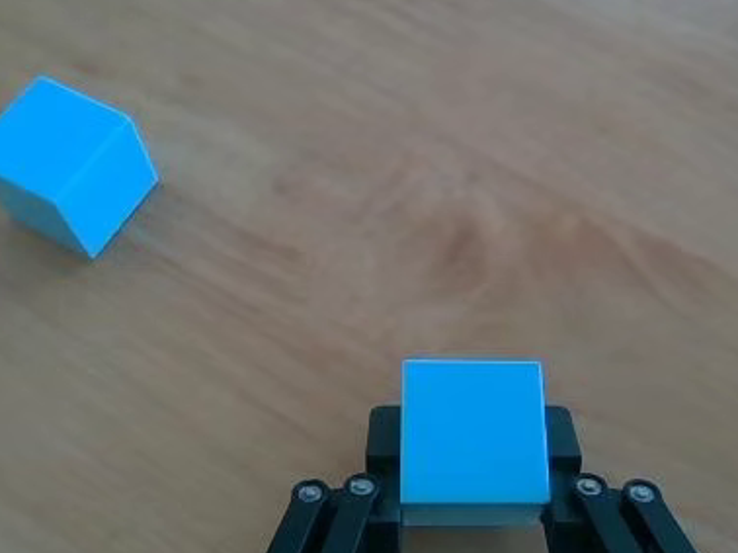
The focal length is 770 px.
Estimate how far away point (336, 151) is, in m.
0.234
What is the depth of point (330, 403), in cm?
19.4
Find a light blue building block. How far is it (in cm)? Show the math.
Pixel: (65, 163)
Opposite edges: (6, 112), (129, 215)
Size in pixels = √((129 − 6)² + (215 − 112)²) = 160 px
True size ≈ 4.1 cm
Distance from the camera = focal length × true size ÷ size in pixels = 770 × 4.1 ÷ 160 = 19.7 cm
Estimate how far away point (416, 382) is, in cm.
15.8
